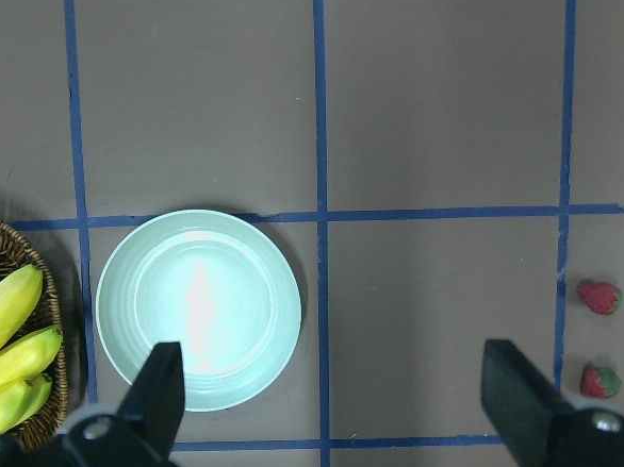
Along the gripper's pointing direction, the plate at x=196, y=278 lies ahead of the fingertips by 326 millimeters.
